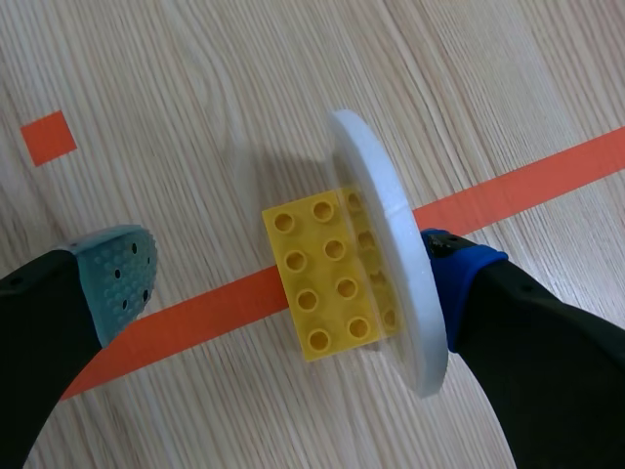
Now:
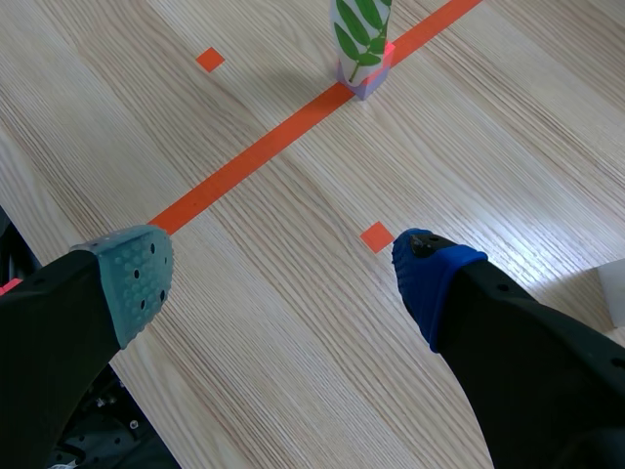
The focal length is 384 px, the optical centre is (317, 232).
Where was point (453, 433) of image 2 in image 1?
out of view
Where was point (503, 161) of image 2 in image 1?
out of view
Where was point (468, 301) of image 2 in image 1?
on the gripper
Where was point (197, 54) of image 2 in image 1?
[31, 115]
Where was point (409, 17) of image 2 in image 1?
[456, 168]
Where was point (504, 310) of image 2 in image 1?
on the gripper
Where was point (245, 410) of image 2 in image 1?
out of view
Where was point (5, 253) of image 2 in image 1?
out of view
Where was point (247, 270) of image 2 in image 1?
out of view
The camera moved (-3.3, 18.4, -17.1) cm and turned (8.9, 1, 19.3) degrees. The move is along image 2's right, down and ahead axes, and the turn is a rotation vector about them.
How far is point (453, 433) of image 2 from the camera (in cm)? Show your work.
In image 1: out of view, so can't triangulate
Depth by eye ≈ 26.3 cm
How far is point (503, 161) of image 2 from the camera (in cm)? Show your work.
In image 1: out of view, so can't triangulate
Depth by eye ≈ 32.1 cm
